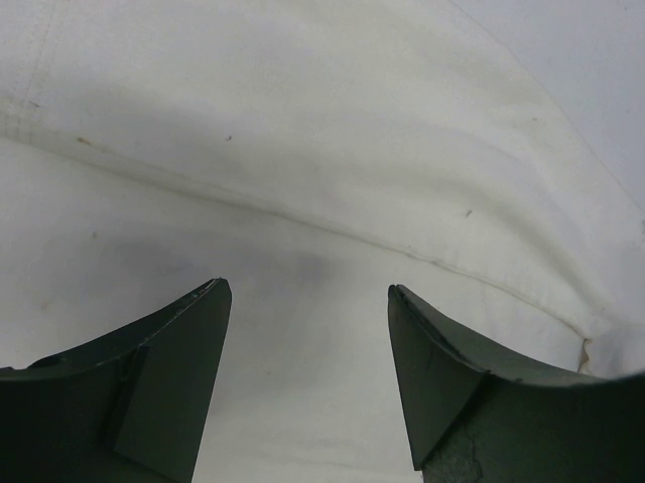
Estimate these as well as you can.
how far between the point at 24,257 and the point at 67,51
Report lengths in centimetres.
=> 7.3
The point at 67,51 — depth (centimetres)?
=> 13.2
Ranking the point at 130,155 and the point at 485,396 by distance from the camera, which comes out farther?
=> point at 130,155
What distance separates the point at 50,143 from the camera (centimetres)?
=> 13.5
Along the viewing direction, how far away is the point at 324,237 (centimetres)?
=> 19.3
Could you estimate how far the point at 24,257 is from the camera (centimetres)?
=> 13.9
Guess how far the point at 301,156 is from the lens. Report lengths in centimetres.
=> 17.9
How far is the point at 130,155 away from the point at 485,396 (centimetres)?
=> 14.1
